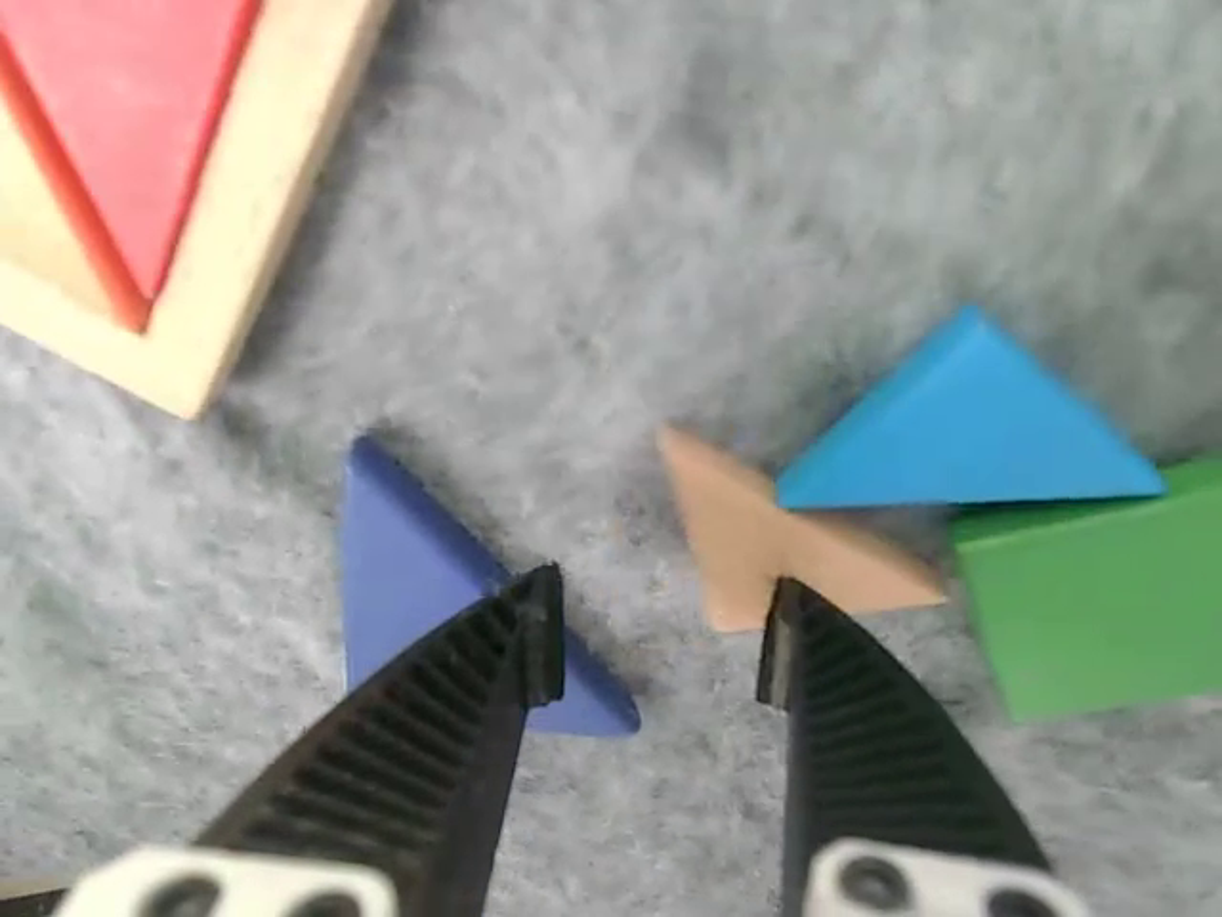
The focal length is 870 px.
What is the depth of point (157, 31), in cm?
8.8
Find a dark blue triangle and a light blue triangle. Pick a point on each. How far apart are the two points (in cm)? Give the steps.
Dark blue triangle: at (401, 564), depth ≈ 12.5 cm
Light blue triangle: at (963, 430), depth ≈ 10.4 cm
Offset in the image plane ≈ 7.4 cm
Depth offset = 12.5 - 10.4 = 2.1 cm
Distance = sqrt(offset in the image plane^2 + depth offset^2) = sqrt(7.4^2 + 2.1^2) = 7.7 cm
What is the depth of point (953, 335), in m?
0.101
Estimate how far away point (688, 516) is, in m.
0.122
